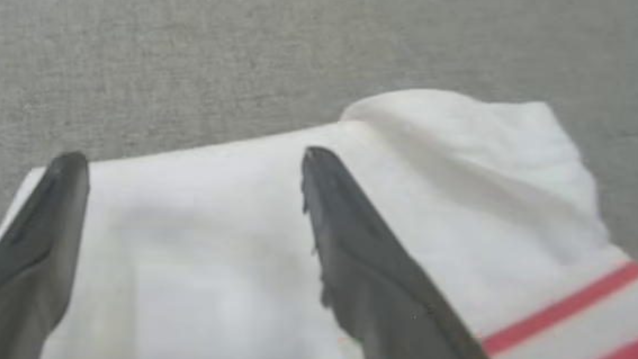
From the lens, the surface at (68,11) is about six inches away.
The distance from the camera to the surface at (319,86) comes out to six inches.
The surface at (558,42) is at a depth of eight inches.
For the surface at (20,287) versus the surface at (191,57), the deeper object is the surface at (191,57).
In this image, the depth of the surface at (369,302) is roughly three inches.
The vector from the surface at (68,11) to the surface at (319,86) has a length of three inches.
